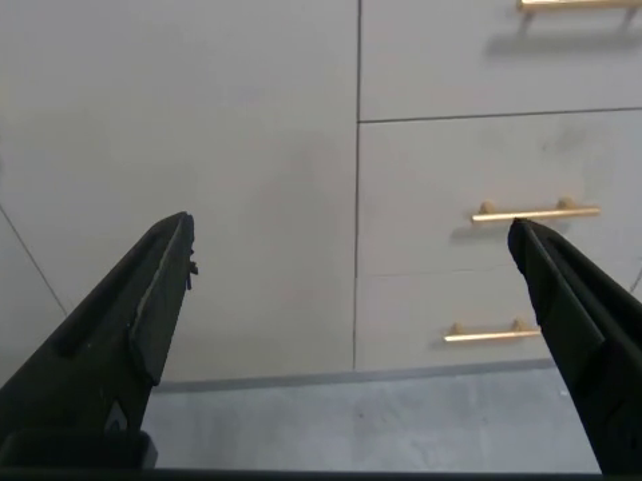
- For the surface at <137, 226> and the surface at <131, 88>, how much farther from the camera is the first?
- 10.1 cm
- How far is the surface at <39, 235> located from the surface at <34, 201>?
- 5.0 cm
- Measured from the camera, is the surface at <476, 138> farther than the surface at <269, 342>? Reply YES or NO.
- NO
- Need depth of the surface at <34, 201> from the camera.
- 46.1 cm
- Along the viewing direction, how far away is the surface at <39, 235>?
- 49.2 cm
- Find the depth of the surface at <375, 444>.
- 68.7 cm
